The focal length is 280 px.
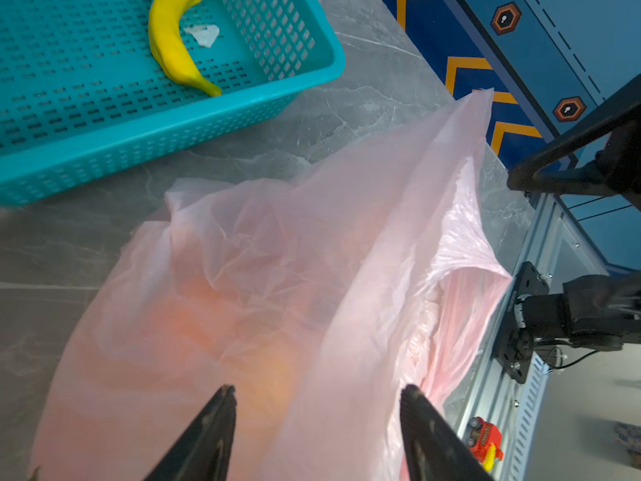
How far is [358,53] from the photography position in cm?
47.2

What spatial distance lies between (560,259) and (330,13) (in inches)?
24.81

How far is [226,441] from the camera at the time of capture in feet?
0.26

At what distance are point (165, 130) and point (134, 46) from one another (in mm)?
187

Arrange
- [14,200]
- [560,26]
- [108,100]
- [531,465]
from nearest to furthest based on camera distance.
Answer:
[14,200] → [108,100] → [531,465] → [560,26]

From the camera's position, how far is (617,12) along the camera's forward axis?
1.415ft

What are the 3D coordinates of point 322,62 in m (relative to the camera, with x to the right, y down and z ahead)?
(0.002, -0.176, 0.301)

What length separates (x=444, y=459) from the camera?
0.07 meters

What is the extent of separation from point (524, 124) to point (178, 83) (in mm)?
646

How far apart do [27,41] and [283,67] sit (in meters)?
0.24

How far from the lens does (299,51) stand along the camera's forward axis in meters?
0.32

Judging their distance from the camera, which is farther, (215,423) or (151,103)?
(151,103)

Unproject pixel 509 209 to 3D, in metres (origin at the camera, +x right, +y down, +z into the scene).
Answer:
(0.368, -0.057, 0.554)

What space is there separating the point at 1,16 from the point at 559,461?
0.85m

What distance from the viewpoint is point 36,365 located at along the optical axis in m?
0.22

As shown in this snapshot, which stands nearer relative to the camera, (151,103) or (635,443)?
(151,103)

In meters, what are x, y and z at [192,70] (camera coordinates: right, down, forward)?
(-0.136, -0.169, 0.301)

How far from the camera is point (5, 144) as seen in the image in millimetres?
236

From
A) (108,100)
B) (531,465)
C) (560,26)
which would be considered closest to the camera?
(108,100)

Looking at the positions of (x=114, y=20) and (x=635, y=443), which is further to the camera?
(x=635, y=443)

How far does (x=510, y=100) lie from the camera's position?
579mm

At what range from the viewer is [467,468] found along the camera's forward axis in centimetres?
6.4

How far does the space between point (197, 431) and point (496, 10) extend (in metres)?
0.71
